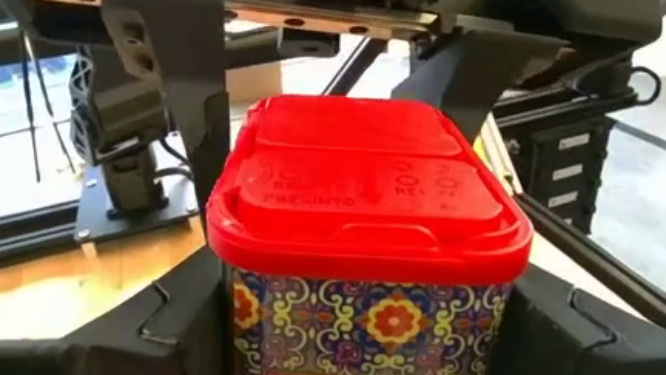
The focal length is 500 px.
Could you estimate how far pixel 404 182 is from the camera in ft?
0.26

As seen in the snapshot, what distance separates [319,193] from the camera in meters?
0.07

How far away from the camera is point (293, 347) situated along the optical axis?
2.90 inches

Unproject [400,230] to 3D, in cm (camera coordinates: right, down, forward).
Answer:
(0.9, 0.6, 6.9)

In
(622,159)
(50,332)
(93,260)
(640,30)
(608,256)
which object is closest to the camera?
(640,30)

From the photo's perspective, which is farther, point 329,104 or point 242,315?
point 329,104

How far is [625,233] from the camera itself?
1780 millimetres

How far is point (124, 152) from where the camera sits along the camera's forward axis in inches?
18.30

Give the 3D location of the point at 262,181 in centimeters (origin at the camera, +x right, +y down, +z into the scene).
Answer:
(-1.1, -0.1, 7.5)

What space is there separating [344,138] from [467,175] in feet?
0.07

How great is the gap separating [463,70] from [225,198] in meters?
0.09

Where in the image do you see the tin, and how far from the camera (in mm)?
(370, 230), 69 mm

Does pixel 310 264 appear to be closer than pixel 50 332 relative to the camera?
Yes

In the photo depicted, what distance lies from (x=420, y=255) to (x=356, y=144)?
28 mm

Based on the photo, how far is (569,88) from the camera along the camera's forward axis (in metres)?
0.70

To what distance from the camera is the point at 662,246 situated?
1.72 metres

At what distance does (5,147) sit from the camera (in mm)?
2418

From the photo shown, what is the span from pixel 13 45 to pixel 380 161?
3.034ft
